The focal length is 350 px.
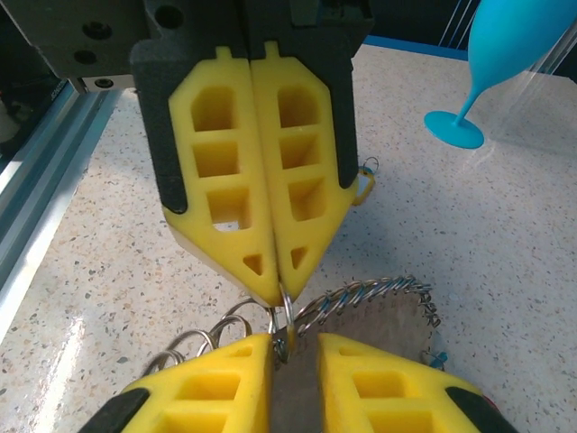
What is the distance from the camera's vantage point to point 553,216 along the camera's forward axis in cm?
34.5

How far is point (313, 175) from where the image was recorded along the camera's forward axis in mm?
91

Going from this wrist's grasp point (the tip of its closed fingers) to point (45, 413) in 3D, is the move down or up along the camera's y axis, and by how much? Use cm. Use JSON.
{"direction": "down", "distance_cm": 5.8}

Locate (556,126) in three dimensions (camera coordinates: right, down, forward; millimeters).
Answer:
(371, -130, 485)

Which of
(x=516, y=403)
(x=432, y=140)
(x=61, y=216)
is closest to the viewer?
(x=516, y=403)

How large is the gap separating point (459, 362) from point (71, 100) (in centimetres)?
39.7

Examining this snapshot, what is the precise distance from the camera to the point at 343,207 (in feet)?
0.310

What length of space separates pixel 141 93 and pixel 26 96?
1.046 feet

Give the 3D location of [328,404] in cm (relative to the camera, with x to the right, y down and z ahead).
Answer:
(0.8, 3.8, 7.2)

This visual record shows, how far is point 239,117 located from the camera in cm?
8.3

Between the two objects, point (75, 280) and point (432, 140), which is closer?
point (75, 280)

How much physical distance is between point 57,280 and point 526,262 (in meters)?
0.350

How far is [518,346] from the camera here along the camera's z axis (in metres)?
0.239

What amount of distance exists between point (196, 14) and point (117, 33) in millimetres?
25

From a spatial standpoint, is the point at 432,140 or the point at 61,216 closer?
the point at 61,216

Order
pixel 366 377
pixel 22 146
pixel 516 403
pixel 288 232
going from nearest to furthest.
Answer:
pixel 366 377 → pixel 288 232 → pixel 516 403 → pixel 22 146

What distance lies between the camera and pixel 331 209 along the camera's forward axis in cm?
9.3

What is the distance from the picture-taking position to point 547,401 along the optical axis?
0.710 ft

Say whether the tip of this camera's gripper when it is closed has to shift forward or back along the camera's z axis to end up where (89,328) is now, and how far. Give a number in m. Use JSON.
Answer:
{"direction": "forward", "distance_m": 0.105}

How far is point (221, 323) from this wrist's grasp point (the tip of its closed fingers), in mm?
125

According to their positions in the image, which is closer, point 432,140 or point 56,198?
point 56,198

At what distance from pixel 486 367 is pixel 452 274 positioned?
0.232ft

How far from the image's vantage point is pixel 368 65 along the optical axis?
510mm

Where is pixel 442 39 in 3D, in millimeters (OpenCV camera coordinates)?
(280, -332, 641)

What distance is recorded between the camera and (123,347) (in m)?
0.194

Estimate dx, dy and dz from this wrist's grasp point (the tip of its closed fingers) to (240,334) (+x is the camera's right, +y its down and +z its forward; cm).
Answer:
(-3.1, 3.4, 11.8)

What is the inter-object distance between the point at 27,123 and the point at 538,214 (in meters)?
0.479
